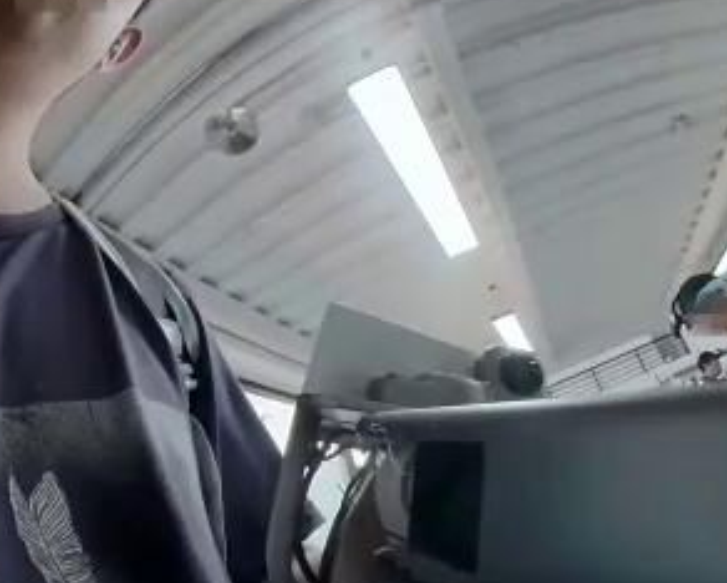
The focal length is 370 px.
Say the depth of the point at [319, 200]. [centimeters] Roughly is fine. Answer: 230cm
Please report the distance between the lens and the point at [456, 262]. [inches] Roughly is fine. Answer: 113in
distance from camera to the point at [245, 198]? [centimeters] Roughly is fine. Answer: 222cm
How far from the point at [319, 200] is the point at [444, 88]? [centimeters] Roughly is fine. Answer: 93cm
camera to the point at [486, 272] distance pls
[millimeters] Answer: 2990mm
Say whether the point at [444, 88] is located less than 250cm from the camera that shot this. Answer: Yes
